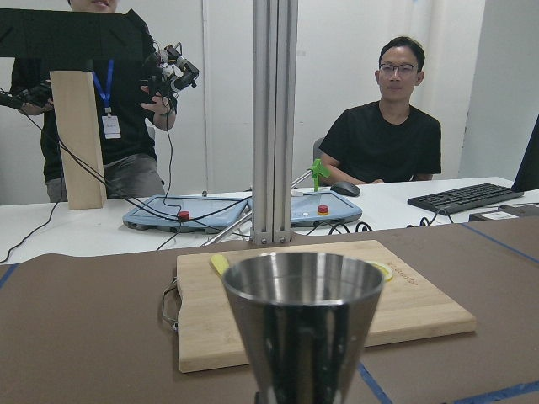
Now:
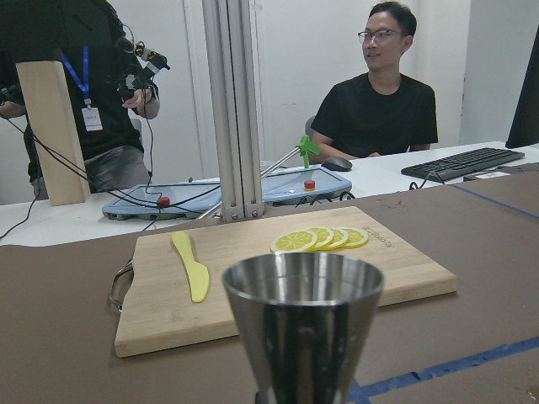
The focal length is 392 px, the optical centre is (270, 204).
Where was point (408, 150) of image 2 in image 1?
[412, 179]
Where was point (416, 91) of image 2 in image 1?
[423, 123]
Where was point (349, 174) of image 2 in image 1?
[357, 200]
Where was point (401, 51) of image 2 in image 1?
[415, 85]
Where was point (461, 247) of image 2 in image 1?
[475, 288]
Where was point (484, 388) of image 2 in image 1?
out of view
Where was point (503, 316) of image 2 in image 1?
[517, 357]
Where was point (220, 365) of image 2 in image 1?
hidden
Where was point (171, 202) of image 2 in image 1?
[191, 216]
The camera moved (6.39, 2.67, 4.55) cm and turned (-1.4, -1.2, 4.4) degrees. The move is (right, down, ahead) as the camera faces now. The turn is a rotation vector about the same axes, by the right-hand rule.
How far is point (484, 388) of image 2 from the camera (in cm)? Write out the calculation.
Match in image 1: out of view, so can't triangulate
Depth by eye ≈ 28.0 cm
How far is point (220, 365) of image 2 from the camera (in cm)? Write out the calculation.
Match in image 1: hidden, so can't triangulate
Depth by eye ≈ 31.9 cm
